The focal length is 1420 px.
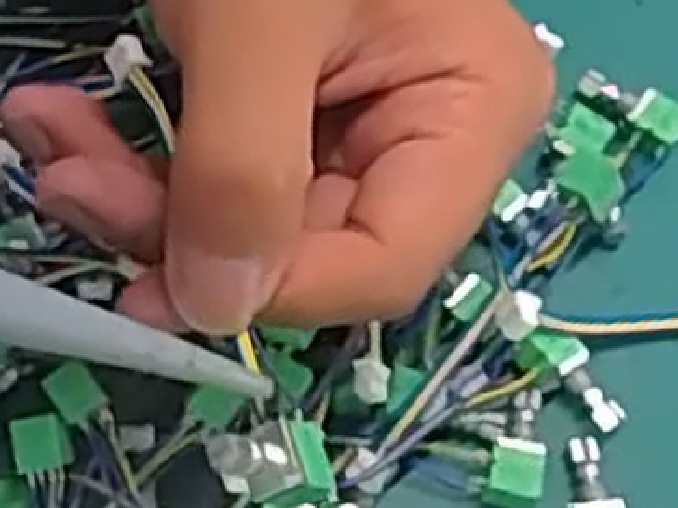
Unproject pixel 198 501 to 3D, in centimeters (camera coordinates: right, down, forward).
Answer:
(-3.1, 5.5, 31.8)

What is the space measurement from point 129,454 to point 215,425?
2.1 cm

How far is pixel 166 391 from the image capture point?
320 mm

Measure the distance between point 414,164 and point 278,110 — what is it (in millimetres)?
32

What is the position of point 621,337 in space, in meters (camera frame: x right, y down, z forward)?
(0.064, 0.019, 0.346)

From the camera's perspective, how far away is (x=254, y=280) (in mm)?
245

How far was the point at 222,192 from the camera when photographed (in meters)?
0.240

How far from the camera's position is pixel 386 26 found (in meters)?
0.260

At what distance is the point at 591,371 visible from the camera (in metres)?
0.342

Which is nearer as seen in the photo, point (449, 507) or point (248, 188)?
point (248, 188)

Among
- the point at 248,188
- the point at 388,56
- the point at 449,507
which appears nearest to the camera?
the point at 248,188

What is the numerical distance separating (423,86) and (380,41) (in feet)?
0.037

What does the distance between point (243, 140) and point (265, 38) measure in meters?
0.018

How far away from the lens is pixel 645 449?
33.6 centimetres

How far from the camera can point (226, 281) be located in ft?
0.805

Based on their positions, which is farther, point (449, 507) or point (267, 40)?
point (449, 507)

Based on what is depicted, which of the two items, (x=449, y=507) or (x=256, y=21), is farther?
(x=449, y=507)

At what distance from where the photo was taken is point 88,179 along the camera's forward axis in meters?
0.259

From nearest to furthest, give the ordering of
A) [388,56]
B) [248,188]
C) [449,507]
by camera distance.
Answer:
[248,188], [388,56], [449,507]

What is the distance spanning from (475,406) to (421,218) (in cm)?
8.9

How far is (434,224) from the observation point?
0.850 feet

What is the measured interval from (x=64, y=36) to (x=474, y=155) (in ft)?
0.479

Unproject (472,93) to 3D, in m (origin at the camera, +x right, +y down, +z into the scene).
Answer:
(0.024, -0.029, 0.263)
